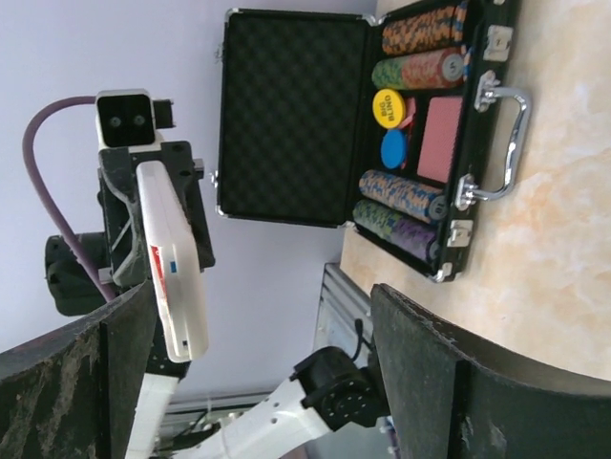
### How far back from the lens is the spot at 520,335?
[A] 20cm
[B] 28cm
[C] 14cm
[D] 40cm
D

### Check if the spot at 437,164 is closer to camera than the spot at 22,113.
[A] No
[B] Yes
B

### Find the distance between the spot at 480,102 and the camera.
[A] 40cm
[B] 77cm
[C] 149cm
A

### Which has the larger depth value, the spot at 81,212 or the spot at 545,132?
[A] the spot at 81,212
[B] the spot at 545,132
A

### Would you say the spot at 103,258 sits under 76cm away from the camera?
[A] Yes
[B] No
A

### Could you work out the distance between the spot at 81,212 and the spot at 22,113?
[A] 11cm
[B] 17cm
B

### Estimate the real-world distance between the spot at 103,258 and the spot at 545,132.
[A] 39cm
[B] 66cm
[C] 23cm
A

